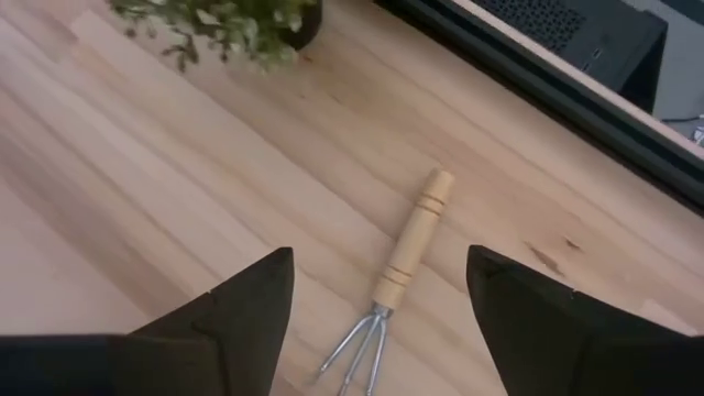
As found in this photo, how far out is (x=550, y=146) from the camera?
0.808ft

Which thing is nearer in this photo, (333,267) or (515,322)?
(515,322)

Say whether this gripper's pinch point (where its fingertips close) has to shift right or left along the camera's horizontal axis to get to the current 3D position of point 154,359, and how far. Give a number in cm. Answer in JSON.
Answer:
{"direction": "left", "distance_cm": 3.2}

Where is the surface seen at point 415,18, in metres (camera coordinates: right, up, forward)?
(0.048, 0.133, 0.258)

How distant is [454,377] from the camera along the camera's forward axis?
230mm

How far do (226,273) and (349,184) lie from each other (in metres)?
0.10

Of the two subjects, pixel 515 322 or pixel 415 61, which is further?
pixel 415 61

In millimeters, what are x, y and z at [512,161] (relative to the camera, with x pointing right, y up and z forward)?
(113, 28, 246)

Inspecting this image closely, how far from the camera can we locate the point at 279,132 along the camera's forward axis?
25.7 centimetres

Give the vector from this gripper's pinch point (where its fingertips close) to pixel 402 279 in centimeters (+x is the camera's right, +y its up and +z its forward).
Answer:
(2.4, -3.3, 12.2)

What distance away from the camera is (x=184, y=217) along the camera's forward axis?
25.2 cm

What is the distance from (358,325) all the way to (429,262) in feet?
0.21

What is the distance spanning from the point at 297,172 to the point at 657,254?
0.811 ft

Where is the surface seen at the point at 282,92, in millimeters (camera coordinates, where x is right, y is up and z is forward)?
(-49, 79, 261)

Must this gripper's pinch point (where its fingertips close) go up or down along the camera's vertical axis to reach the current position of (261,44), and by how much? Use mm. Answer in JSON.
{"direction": "up", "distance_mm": 81}

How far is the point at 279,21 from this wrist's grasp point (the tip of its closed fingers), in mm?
101

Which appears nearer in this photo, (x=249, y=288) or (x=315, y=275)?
(x=249, y=288)

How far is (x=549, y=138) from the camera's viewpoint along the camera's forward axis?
0.810 feet

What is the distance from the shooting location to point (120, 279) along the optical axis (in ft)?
0.82

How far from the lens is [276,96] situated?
0.26m

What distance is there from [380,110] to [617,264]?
0.19 metres

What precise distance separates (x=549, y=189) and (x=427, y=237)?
0.09 metres

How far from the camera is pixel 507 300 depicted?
0.277 ft

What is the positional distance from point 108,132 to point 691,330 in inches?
16.59

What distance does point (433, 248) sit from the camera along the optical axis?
24.1cm
